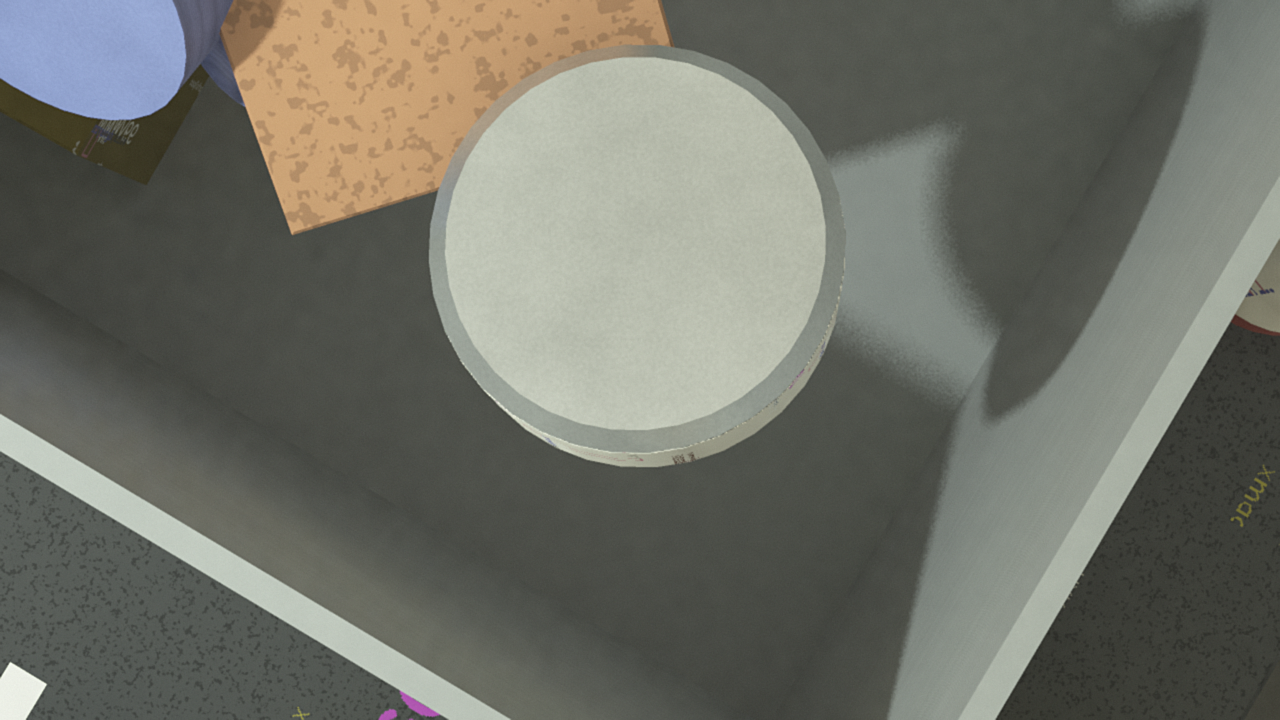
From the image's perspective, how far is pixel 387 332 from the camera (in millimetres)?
594

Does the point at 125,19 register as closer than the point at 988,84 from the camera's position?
Yes

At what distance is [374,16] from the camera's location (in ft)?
1.444

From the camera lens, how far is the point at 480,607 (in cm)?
49.1

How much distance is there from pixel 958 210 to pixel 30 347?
26.7cm

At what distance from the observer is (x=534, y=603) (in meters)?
0.558

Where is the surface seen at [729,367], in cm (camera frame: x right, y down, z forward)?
(1.8, 0.1, 40.4)

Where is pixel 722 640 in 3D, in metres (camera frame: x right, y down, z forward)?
(0.024, 0.082, 0.592)

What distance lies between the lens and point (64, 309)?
588 mm

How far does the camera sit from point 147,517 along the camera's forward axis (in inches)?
14.80

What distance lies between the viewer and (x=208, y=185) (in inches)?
23.41

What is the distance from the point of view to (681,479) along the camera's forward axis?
0.593 meters

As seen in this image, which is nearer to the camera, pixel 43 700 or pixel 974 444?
pixel 974 444

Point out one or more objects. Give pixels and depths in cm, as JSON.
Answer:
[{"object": "can", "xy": [639, 254], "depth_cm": 40.9}]

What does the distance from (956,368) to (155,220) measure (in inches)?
9.37

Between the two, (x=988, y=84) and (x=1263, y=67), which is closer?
(x=1263, y=67)

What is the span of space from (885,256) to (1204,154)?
0.489 ft

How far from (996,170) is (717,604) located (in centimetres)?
15.1
